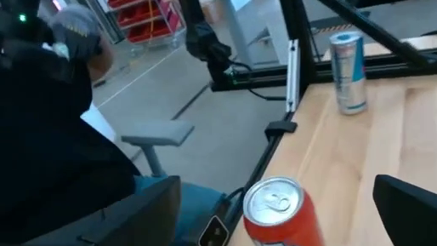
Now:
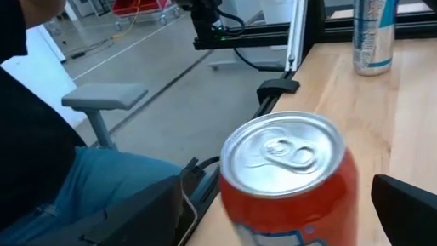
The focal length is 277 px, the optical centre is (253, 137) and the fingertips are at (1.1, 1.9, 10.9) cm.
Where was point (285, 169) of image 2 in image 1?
[275, 211]
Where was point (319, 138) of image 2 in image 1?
[292, 192]
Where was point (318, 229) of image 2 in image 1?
[293, 239]
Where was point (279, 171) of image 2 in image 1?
[272, 212]
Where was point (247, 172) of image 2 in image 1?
[257, 213]
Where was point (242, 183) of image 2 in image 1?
[255, 219]
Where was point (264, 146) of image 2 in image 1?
[265, 198]
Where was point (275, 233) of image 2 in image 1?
[271, 243]
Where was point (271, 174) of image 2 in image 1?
[268, 214]
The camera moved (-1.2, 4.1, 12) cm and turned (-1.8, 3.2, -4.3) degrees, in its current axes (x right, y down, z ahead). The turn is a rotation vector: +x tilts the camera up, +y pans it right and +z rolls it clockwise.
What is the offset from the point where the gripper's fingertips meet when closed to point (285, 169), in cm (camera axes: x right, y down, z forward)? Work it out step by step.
In image 1: (275, 211)
Lens distortion: small
Corrected for the turn = (275, 211) rotated by (1.8, -3.2, 4.3) degrees = (254, 202)
Parallax in y = 202 - 169 = 33 px
Pixels from centre = 202 - 137 = 65 px
Depth = (focal length * move down - pixels from centre * move ahead) / parallax = (277 * 4.1 - 65 * 12) / 33 = (1135.7 - 780) / 33 = 355.7 / 33 = 10.8 cm
Right of the camera = (x - centre x) * depth / focal length = (285 - 253) * 10.8 / 277 = 1.2 cm
Down from the camera = (y - centre y) * depth / focal length = (169 - 137) * 10.8 / 277 = 1.2 cm
Offset = (right, down, depth) - fingertips = (1.2, 1.2, 10.8) - (1.1, 1.9, 10.9) = (0.1, -0.7, -0.1) cm
Between the fingers? yes
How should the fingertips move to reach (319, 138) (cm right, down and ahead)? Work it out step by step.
In image 1: (292, 192)
Lens distortion: small
Corrected for the turn = (292, 192) rotated by (1.8, -3.2, 4.3) degrees = (272, 185)
Parallax in x = 272 - 319 = -47 px
Pixels from centre = 272 - 253 = 19 px
Depth = (focal length * move right - pixels from centre * move ahead) / parallax = (277 * (-1.2) - 19 * 12) / (-47) = (-332.4 - 228) / (-47) = -560.4 / (-47) = 11.9 cm
Right of the camera = (x - centre x) * depth / focal length = (319 - 253) * 11.9 / 277 = 2.8 cm
Down from the camera = (y - centre y) * depth / focal length = (138 - 137) * 11.9 / 277 = 0.0 cm
Offset = (right, down, depth) - fingertips = (2.8, 0.0, 11.9) - (1.1, 1.9, 10.9) = (1.7, -1.9, 1.0) cm
Between the fingers? no
